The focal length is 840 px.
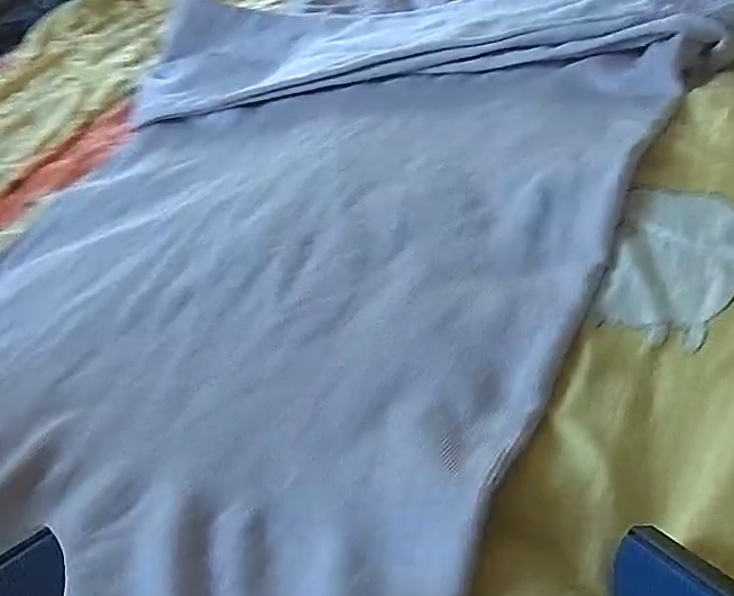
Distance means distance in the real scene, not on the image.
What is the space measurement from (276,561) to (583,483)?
6.5 cm

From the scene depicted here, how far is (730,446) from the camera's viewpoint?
158 mm

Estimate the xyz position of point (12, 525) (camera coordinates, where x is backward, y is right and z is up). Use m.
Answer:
(-0.205, -0.095, -0.061)

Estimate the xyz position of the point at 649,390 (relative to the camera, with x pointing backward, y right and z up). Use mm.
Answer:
(-179, 63, -20)

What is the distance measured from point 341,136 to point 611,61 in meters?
0.118

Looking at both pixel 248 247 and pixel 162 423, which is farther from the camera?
pixel 248 247

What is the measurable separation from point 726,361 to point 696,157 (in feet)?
0.327

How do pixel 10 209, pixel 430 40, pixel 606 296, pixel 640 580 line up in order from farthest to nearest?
pixel 10 209 > pixel 430 40 > pixel 606 296 > pixel 640 580

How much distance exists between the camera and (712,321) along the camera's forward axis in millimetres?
190

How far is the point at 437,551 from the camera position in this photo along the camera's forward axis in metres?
0.158

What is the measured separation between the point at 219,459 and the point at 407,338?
58 millimetres

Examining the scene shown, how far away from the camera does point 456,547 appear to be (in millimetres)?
157

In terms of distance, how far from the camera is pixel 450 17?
1.415 feet

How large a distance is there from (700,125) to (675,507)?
0.166 meters

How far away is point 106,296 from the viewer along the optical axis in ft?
0.963

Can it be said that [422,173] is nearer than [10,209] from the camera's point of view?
Yes

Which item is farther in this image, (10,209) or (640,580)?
(10,209)

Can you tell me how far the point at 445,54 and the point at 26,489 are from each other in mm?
264

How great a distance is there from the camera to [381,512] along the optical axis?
0.562 ft

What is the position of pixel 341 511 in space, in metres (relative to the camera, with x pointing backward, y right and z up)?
(-0.175, -0.005, -0.045)

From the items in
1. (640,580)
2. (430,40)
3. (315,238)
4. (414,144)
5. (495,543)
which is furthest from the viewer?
(430,40)

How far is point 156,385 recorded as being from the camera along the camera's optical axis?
23.7 centimetres

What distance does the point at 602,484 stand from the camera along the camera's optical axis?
162 millimetres
